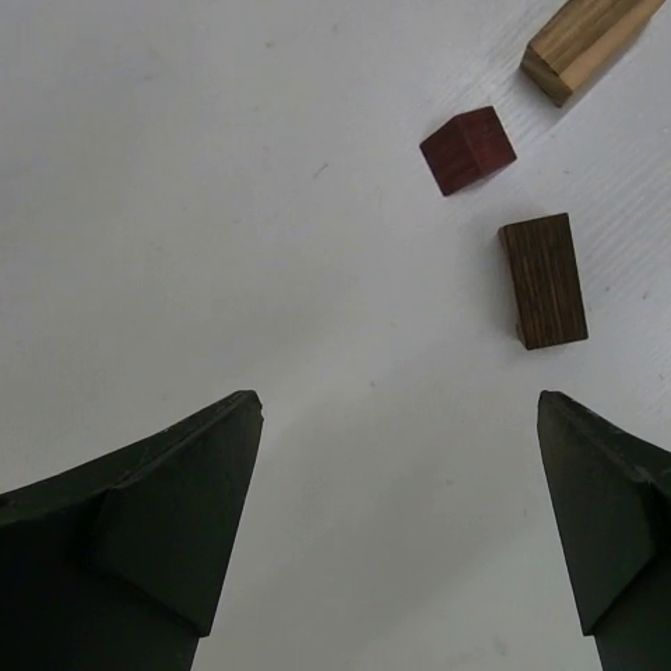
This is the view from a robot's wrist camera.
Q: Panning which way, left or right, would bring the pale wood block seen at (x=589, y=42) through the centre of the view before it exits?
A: right
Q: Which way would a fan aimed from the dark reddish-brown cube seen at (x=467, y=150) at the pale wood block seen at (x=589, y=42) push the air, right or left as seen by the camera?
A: right
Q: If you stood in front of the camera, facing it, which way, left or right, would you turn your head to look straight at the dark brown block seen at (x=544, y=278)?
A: left
